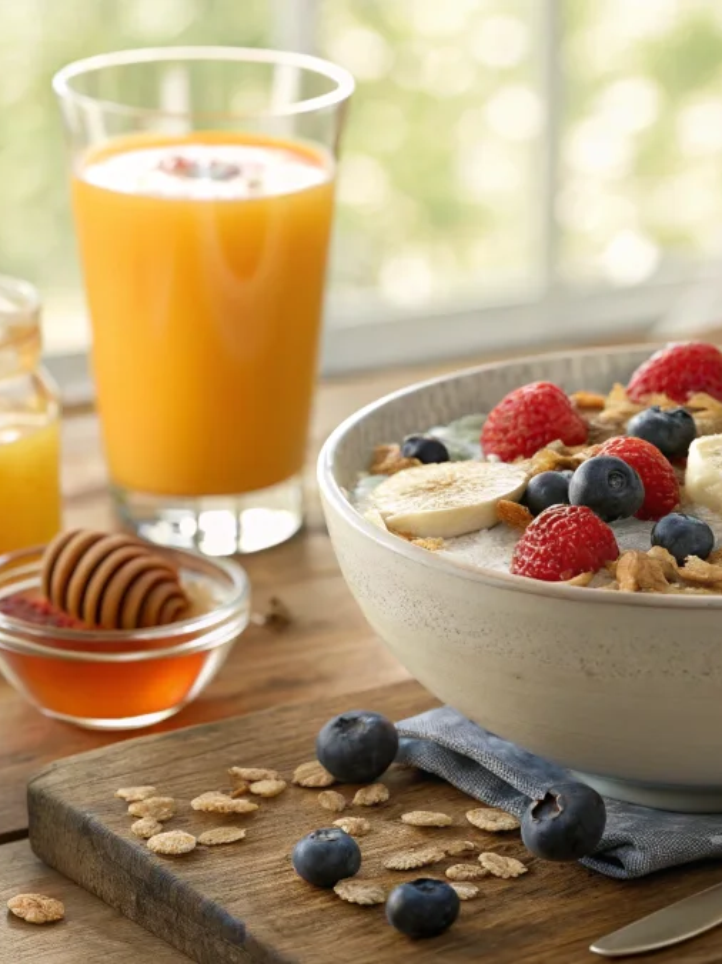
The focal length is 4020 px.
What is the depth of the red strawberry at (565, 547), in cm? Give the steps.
Endpoints: (512, 553), (619, 552)
Actual span ≈ 2.1 cm
Span in the image = √((619 - 512)² + (553 - 552)²) = 107 px
Distance = focal length × actual span / span in the image = 4020 × 2.1 / 107 = 78.9 cm
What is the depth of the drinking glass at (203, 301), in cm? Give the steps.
Endpoints: (209, 47), (152, 541)
Actual span ≈ 12.0 cm
Span in the image = √((209 - 152)² + (541 - 47)²) = 497 px
Distance = focal length × actual span / span in the image = 4020 × 12.0 / 497 = 97.1 cm
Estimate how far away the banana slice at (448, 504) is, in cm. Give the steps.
Endpoints: (370, 503), (525, 482)
Actual span ≈ 3.2 cm
Span in the image = √((525 - 370)² + (503 - 482)²) = 156 px
Distance = focal length × actual span / span in the image = 4020 × 3.2 / 156 = 82.5 cm
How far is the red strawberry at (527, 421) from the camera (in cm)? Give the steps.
Endpoints: (481, 449), (587, 423)
Actual span ≈ 2.3 cm
Span in the image = √((587 - 481)² + (449 - 423)²) = 109 px
Distance = focal length × actual span / span in the image = 4020 × 2.3 / 109 = 84.8 cm
